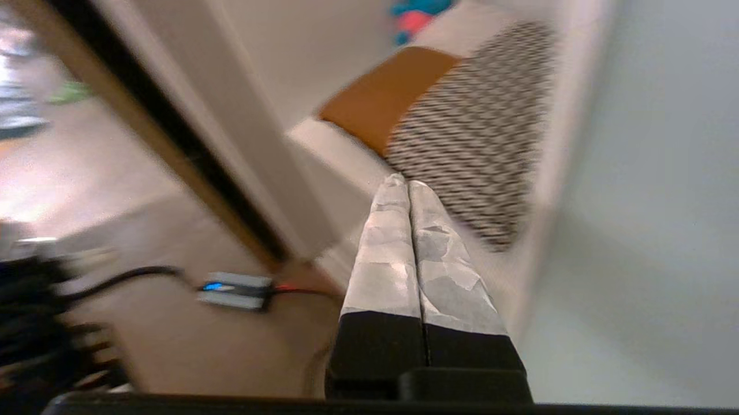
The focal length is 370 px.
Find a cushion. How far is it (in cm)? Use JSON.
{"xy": [368, 107], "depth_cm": 67.8}
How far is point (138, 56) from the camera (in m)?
0.70
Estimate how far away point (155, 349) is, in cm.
114.9
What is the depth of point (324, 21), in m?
0.77
